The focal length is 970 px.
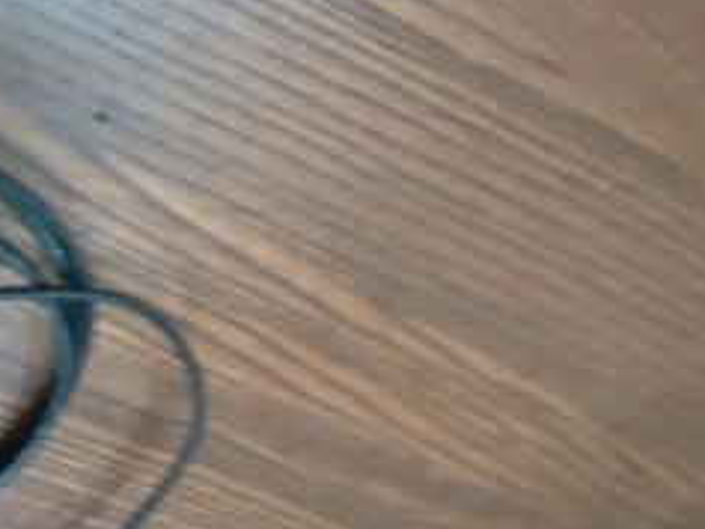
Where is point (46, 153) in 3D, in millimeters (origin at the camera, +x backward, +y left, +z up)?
(-308, 96, 36)

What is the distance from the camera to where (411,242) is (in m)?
0.382

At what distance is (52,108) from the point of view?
0.997 feet

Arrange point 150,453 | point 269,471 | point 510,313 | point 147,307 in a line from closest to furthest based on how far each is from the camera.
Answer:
point 147,307
point 150,453
point 269,471
point 510,313

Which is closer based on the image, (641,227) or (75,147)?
(75,147)

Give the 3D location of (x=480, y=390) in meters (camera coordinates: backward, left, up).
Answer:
(-0.423, -0.056, -0.054)

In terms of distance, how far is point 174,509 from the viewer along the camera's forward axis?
37.1 cm

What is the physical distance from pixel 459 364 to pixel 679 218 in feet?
0.428

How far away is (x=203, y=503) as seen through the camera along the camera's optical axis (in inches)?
14.83

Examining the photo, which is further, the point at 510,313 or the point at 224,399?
the point at 510,313

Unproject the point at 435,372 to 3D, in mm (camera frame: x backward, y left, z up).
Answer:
(-408, -35, -44)

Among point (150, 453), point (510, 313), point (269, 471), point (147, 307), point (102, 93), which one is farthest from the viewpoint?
point (510, 313)

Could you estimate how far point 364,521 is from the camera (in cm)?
41.6

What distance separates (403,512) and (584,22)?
221 millimetres

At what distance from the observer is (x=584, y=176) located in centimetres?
41.2

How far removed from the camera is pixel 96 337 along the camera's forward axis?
1.100 feet

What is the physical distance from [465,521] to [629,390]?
0.101 m

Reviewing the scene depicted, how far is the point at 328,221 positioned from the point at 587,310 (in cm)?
14.3

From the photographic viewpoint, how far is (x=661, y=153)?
1.410ft

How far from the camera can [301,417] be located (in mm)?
385

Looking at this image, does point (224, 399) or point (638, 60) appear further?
point (638, 60)

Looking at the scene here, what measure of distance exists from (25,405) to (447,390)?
170 mm
